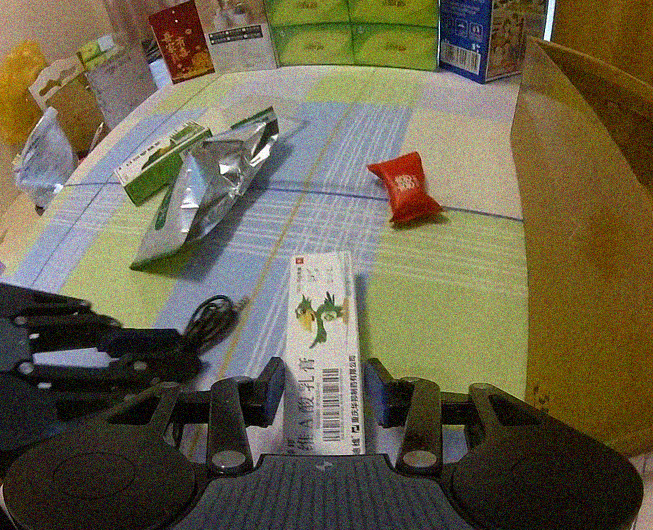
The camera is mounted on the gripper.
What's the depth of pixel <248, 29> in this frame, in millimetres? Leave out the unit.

435

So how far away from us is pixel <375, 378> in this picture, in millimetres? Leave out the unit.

114

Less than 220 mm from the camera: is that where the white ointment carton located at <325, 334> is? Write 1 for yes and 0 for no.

1

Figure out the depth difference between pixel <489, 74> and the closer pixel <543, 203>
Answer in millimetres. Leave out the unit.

205

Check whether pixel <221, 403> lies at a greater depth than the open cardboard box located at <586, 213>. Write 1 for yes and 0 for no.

0

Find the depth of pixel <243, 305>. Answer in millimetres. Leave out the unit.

220

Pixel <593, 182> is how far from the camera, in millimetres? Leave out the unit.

110

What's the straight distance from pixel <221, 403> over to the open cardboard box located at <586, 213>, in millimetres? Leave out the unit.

168

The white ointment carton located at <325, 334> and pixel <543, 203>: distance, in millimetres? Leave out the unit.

170

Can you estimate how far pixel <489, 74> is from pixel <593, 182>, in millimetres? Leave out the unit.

399

